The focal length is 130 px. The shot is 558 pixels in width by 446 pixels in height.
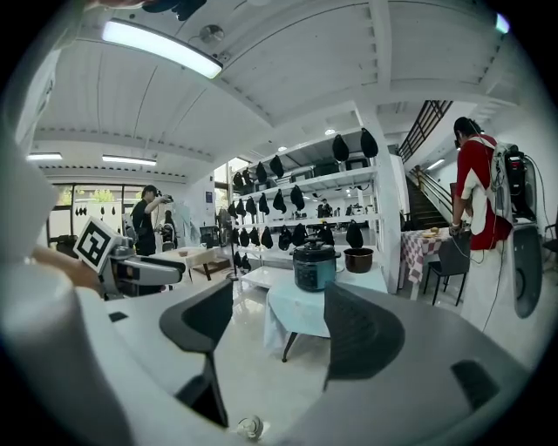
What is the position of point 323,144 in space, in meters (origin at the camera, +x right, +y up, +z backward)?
(0.527, 0.855, -1.339)

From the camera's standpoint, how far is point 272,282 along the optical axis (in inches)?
68.08

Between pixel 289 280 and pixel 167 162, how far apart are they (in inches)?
167.73

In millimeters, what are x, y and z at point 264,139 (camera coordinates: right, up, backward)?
(-251, 1512, -2282)

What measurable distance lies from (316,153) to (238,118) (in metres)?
1.556

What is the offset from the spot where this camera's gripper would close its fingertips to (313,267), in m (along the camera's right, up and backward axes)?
(0.186, -0.194, -0.519)

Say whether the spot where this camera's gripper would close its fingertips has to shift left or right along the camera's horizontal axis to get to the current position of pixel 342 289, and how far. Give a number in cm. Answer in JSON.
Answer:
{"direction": "right", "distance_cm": 4.6}

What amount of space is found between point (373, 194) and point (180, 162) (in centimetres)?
448.7

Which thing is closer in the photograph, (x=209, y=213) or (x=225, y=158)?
(x=225, y=158)

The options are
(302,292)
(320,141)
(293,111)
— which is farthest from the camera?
(293,111)

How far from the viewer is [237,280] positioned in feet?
7.513

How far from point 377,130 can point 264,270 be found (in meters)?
2.709

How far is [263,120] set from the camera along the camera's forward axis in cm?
190.4

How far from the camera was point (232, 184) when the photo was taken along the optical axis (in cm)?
201.5

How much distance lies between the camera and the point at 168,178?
3543 millimetres

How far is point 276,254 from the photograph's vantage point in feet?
5.075

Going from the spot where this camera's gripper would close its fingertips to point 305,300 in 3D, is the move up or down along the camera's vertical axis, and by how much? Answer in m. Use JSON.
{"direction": "down", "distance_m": 0.351}

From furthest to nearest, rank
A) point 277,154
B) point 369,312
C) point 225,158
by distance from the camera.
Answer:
1. point 225,158
2. point 277,154
3. point 369,312

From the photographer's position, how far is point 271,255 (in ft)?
5.289

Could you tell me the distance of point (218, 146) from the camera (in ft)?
8.952

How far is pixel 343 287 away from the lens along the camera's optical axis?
70 mm

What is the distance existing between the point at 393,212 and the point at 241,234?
1.954m

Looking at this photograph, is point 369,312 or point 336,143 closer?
point 369,312

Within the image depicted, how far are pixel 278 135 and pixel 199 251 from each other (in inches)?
92.60

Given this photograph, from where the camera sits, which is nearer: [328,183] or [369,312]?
[369,312]

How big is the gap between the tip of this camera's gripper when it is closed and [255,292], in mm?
2098

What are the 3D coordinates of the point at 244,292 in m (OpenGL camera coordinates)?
(-0.523, -1.160, -1.880)
